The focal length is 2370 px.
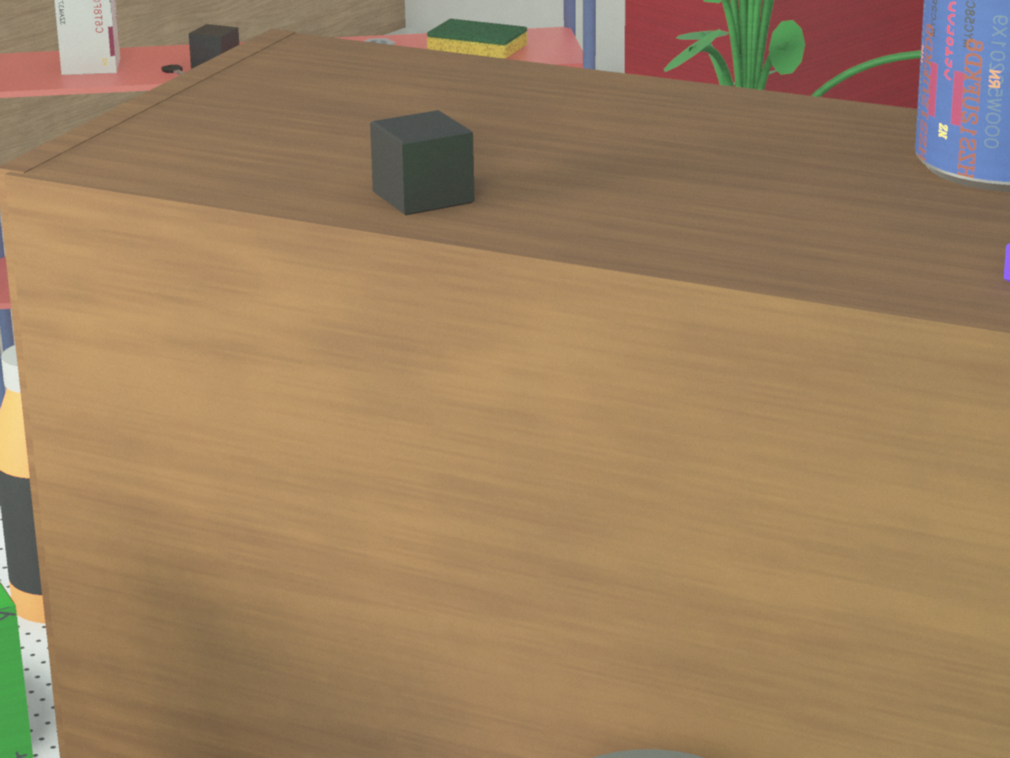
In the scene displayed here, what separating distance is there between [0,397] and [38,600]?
1.997 meters

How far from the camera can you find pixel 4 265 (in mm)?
3125

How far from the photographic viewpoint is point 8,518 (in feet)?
3.577

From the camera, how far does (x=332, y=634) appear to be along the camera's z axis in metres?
0.868

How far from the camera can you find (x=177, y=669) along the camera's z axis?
90.9 centimetres

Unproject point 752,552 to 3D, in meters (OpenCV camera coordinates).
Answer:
(0.081, 0.057, 0.777)

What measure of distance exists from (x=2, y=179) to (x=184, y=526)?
143 millimetres

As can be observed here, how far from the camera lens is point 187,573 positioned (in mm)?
888

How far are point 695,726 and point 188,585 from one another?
0.204 meters

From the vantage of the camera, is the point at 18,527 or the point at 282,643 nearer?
the point at 282,643

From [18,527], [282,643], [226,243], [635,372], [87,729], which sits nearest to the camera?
[635,372]

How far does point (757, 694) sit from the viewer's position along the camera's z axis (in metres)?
0.797

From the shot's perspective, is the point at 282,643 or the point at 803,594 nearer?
the point at 803,594

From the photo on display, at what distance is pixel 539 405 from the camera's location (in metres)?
0.791

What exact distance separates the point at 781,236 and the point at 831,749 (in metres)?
0.172

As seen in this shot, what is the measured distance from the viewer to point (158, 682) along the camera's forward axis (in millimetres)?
916

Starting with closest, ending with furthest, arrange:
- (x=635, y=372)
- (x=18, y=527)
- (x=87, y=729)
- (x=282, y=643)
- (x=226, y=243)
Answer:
(x=635, y=372) → (x=226, y=243) → (x=282, y=643) → (x=87, y=729) → (x=18, y=527)

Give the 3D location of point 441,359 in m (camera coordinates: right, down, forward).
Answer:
(-0.021, -0.007, 0.801)

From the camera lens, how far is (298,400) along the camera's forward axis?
834 mm

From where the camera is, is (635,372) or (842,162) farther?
(842,162)

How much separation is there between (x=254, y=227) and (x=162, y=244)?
0.132ft

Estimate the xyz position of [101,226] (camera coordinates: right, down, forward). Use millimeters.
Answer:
(-143, -54, 842)

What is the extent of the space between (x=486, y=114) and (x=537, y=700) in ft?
0.743
